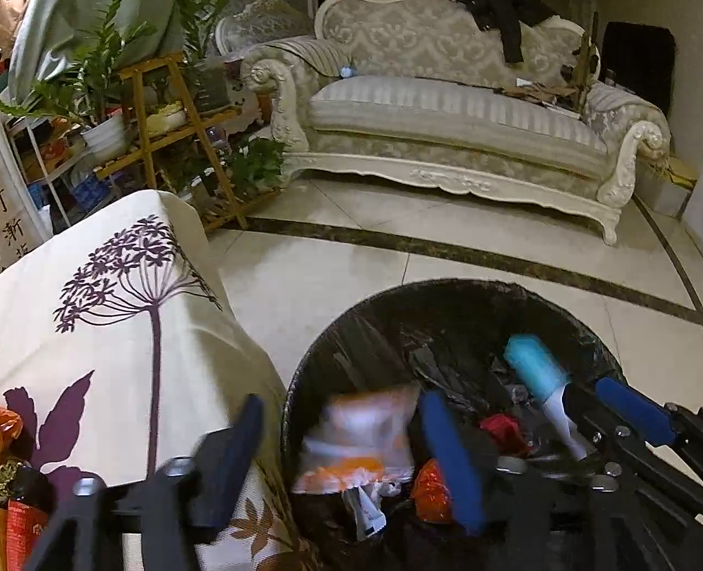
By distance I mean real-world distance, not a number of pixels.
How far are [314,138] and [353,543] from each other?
4.781 feet

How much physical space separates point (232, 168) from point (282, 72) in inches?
18.43

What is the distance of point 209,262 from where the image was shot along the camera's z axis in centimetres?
36.6

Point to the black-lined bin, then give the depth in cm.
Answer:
(339, 331), 26.0 cm

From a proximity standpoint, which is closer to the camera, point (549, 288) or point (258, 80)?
point (549, 288)

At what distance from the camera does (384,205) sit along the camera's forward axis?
1415mm

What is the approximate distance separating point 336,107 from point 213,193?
1.958 ft

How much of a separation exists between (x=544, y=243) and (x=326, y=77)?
1.186m

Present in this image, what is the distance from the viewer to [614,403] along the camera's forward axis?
122 mm

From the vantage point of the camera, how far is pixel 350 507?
216mm

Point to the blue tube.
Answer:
(540,376)

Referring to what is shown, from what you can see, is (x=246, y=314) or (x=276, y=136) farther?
(x=276, y=136)

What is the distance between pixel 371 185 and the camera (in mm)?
1534

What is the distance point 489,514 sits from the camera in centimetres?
5.6

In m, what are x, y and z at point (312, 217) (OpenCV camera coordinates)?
(-0.160, -0.281, 1.362)

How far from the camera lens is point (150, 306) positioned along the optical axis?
17.3 cm

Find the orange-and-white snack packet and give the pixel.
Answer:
[358, 444]

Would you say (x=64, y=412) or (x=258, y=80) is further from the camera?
(x=258, y=80)

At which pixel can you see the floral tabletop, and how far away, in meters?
[118,343], 0.155 meters

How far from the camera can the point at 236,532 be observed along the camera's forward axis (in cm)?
9.1

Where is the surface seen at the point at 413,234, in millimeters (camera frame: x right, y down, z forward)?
(235, -195, 1265)
